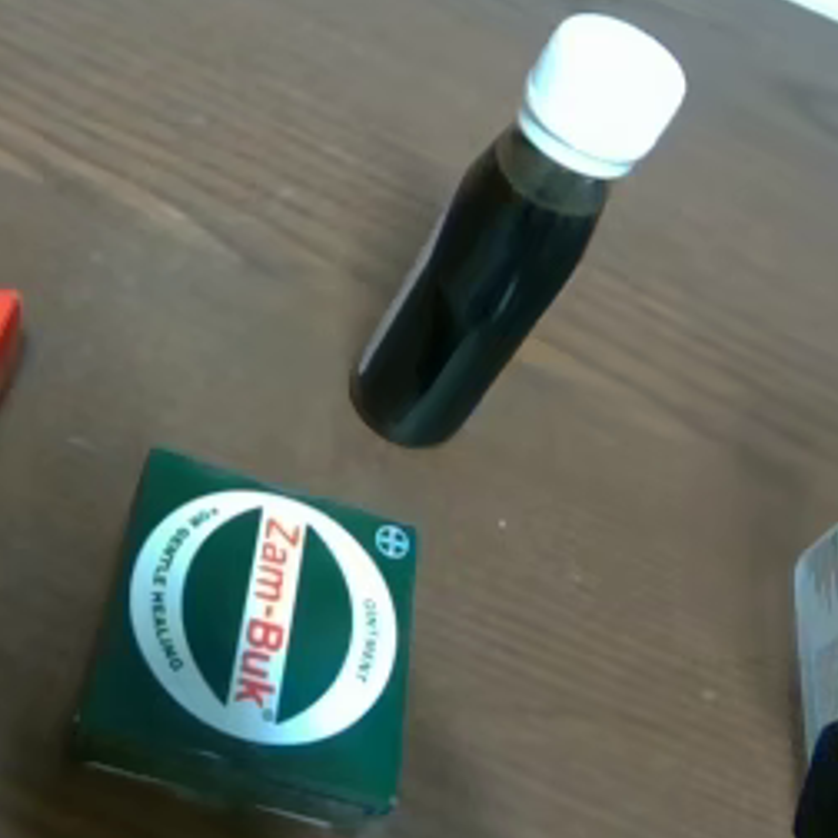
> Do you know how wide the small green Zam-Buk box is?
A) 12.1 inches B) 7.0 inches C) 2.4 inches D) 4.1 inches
C) 2.4 inches
